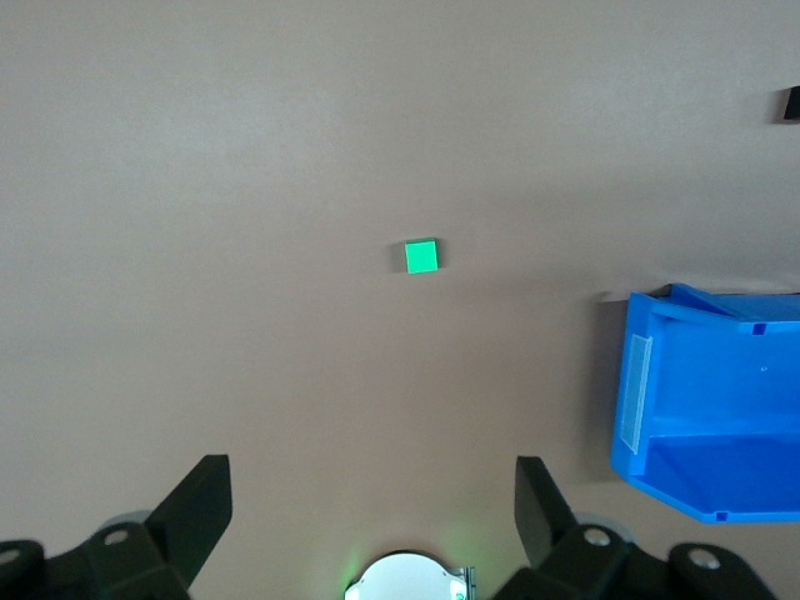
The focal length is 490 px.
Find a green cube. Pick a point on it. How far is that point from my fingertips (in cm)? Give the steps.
Where the fingertips would meet: at (373, 488), depth ≈ 16.4 cm
Green cube: at (420, 250), depth ≈ 57.8 cm
Forward = object depth - fingertip depth = 57.8 - 16.4 = 41.4 cm
Right of the fingertips ≈ 3.0 cm
Down from the fingertips ≈ -12.7 cm
Distance = √(forward² + right² + down²) = √(41.4² + 3.0² + (-12.7)²) = 43.4 cm
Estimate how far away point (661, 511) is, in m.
0.699
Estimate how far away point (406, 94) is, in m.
0.553
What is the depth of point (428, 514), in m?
0.702
